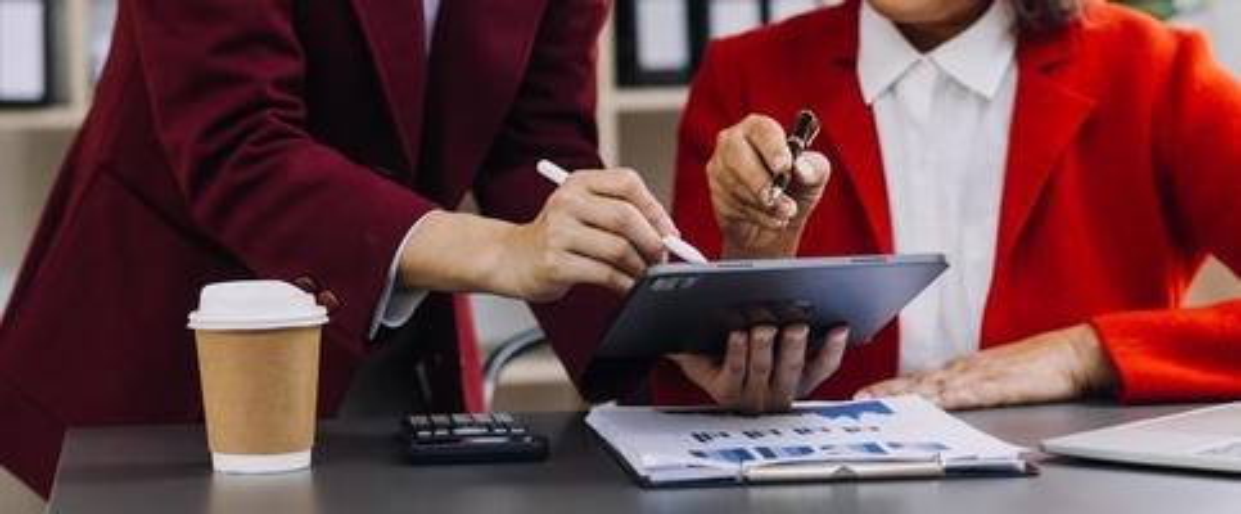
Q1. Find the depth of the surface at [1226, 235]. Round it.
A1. Approximately 8ft

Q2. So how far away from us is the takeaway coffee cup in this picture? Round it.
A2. Approximately 6ft

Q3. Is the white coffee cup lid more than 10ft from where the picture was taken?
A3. No

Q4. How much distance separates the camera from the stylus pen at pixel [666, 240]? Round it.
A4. Approximately 6ft

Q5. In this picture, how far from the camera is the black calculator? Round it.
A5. Approximately 6ft

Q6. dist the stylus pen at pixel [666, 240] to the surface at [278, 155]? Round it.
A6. Approximately 1ft

